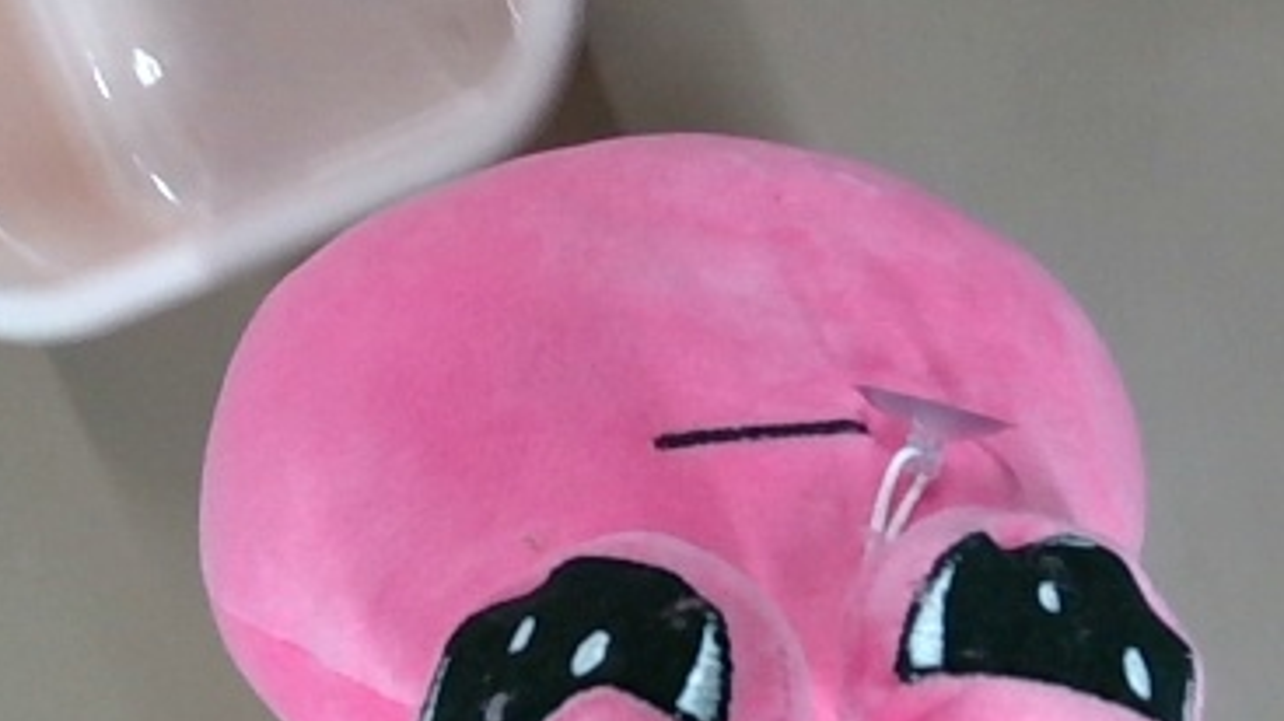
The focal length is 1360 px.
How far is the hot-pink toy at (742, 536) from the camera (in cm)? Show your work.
Actual size ~ 15.1 cm
Opposite edges: (200, 529), (1141, 542)
Apparent size = sqrt((1141 - 200)**2 + (542 - 529)**2) = 941 px
Distance from the camera = focal length * actual size / apparent size = 1360 * 15.1 / 941 = 21.8 cm
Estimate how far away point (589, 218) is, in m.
0.240
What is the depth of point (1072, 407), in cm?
21.3
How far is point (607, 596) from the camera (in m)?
0.174
